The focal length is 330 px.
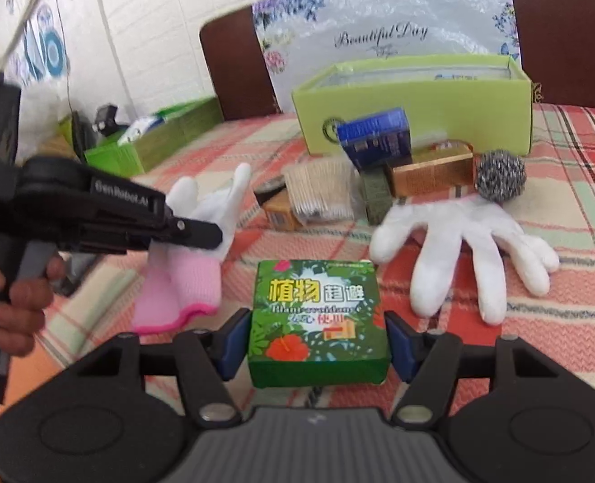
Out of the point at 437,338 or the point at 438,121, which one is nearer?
the point at 437,338

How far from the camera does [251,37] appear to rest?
59.5 centimetres

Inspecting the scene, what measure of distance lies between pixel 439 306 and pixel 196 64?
0.785 meters

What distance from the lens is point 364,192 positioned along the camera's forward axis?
0.277 m

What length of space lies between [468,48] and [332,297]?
51.9 cm

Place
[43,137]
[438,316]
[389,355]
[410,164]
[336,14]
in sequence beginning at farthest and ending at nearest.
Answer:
[43,137]
[336,14]
[410,164]
[438,316]
[389,355]

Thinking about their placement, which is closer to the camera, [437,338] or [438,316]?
[437,338]

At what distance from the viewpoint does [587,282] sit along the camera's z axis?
15.8cm

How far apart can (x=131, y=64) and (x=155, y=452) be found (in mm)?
1046

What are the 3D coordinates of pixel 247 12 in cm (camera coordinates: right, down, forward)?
(-10.7, -46.3, 56.3)

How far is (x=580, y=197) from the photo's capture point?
0.732 ft

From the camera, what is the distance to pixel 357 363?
4.47 inches

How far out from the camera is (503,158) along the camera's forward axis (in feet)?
0.744

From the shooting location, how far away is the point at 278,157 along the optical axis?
17.88 inches

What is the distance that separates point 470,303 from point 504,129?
0.728 feet

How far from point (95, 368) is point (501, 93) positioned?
1.216ft

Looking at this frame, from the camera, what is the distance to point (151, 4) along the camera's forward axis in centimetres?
64.8

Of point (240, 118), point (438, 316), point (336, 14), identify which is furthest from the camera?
point (240, 118)

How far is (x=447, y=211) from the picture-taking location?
0.233 m

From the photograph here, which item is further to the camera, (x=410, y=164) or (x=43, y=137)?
(x=43, y=137)

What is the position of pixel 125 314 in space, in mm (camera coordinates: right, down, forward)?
(-150, 64, 260)

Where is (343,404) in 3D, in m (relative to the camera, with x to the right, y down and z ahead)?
(0.021, 0.078, 0.146)

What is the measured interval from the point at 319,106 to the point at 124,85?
2.700 feet
